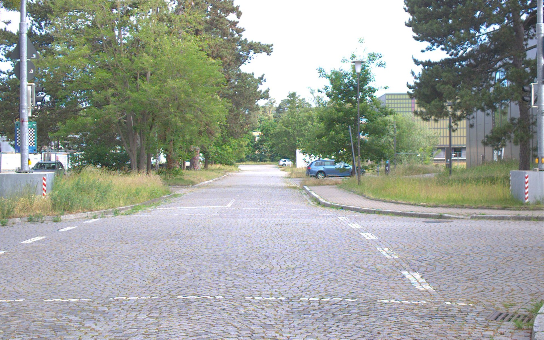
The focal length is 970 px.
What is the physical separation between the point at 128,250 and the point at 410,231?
241 inches

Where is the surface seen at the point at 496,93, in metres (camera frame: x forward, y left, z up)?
(38.74, -9.05, 2.89)

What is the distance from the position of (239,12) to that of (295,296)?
2460 inches

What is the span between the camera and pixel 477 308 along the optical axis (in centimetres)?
1010

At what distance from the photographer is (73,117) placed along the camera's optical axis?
61968 millimetres

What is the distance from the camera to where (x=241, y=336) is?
8159 millimetres

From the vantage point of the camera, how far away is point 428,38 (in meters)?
43.6

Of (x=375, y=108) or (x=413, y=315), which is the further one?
(x=375, y=108)

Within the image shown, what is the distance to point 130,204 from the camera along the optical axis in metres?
29.1

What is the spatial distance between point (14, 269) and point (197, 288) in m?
3.56

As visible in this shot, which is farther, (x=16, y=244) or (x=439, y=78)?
(x=439, y=78)

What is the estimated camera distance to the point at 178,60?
54.7m

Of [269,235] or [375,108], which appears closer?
[269,235]

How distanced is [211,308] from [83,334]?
5.49ft

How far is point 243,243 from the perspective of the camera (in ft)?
54.3

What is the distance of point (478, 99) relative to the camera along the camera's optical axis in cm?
3839

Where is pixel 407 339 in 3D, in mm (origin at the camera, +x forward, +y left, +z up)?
(8397, -1191, -1490)

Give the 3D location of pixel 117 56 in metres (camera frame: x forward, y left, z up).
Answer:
(58.35, 9.18, 6.59)

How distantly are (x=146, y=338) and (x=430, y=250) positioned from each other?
812 centimetres

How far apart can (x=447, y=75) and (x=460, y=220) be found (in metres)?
19.1

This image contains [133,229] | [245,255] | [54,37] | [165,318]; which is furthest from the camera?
[54,37]

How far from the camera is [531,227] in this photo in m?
19.8

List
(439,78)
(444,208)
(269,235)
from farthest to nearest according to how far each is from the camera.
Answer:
1. (439,78)
2. (444,208)
3. (269,235)
